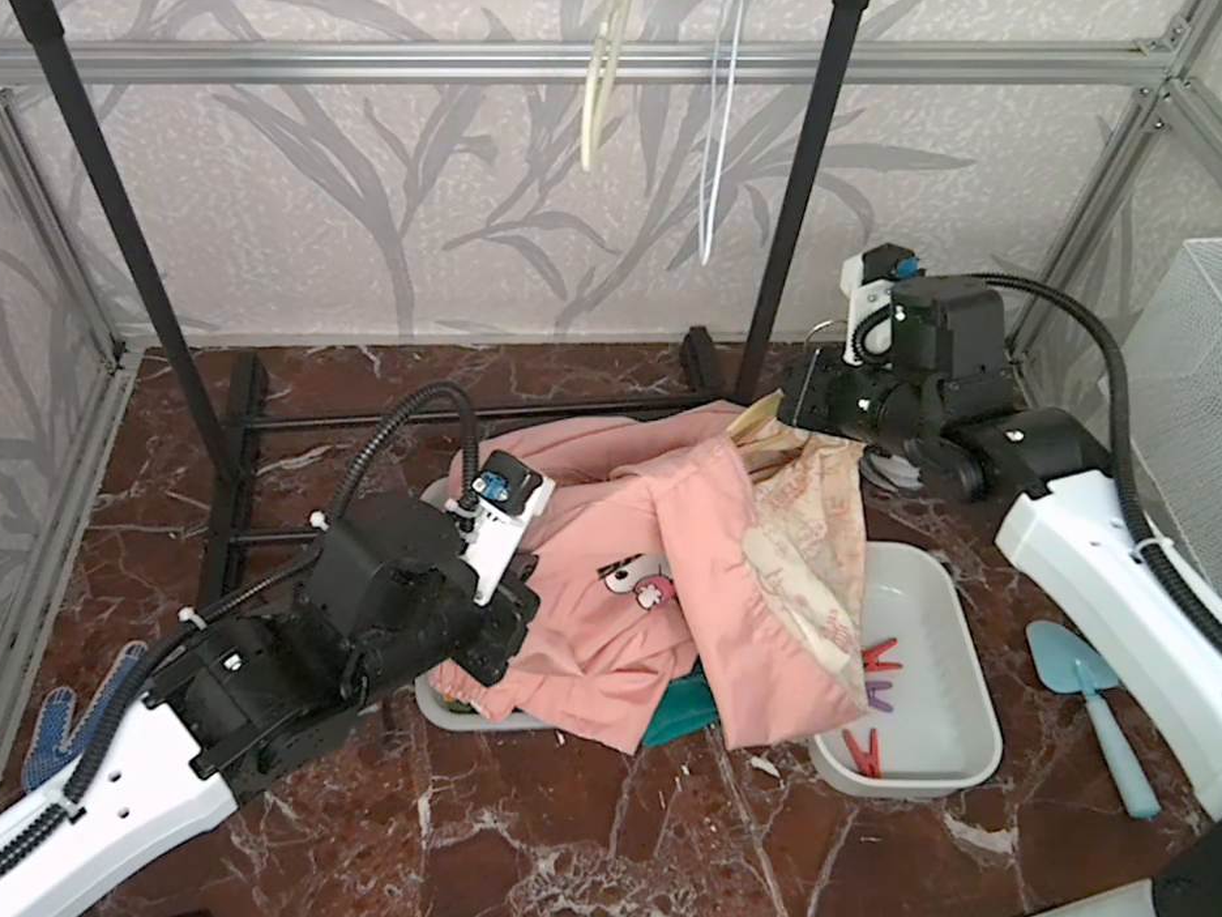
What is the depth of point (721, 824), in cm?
85.5
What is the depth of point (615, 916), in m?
0.806
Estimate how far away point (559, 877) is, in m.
0.825
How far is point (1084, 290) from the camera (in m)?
1.158
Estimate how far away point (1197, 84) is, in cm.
95.8
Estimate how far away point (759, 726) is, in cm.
76.6
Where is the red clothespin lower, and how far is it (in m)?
(864, 759), 0.882 m
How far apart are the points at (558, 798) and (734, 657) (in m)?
0.243
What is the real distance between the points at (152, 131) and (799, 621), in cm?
82.8
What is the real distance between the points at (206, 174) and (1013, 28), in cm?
86.5
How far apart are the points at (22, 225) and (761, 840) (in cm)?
100.0
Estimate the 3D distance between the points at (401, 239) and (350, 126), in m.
0.162
